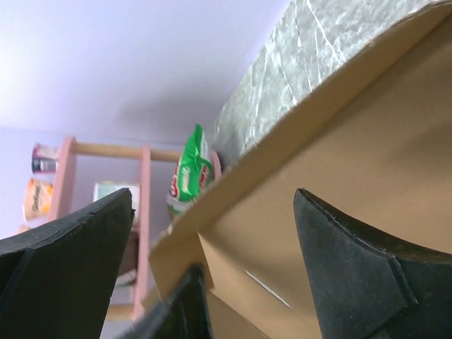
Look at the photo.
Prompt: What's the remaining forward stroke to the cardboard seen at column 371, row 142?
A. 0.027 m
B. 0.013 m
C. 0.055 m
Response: C

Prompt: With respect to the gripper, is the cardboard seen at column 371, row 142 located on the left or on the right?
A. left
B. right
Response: B

